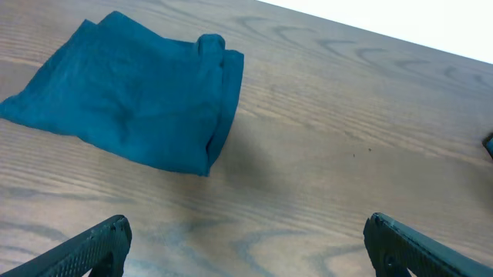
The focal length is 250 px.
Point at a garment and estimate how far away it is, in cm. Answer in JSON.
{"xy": [134, 91], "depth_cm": 38.7}
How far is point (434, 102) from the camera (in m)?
0.557
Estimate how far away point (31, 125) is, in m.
0.348
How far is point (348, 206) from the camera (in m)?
0.394
